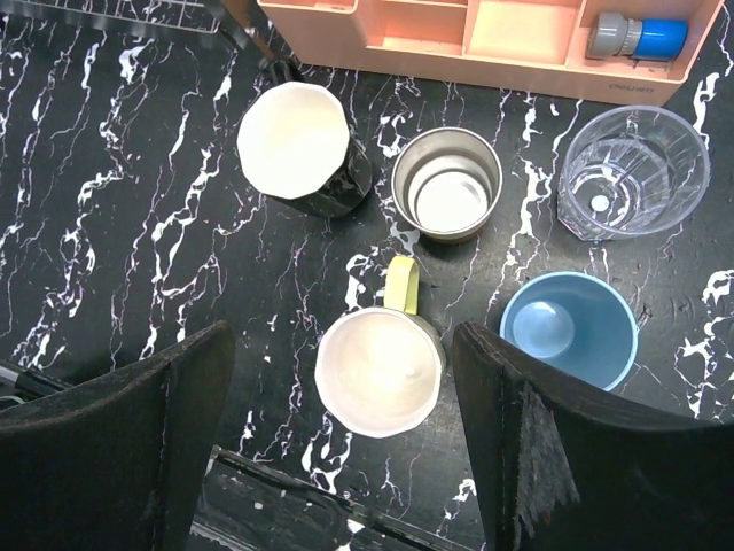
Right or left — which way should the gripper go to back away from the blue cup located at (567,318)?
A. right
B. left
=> B. left
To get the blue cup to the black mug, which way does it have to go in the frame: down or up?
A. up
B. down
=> A. up
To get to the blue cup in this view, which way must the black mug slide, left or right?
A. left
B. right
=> B. right
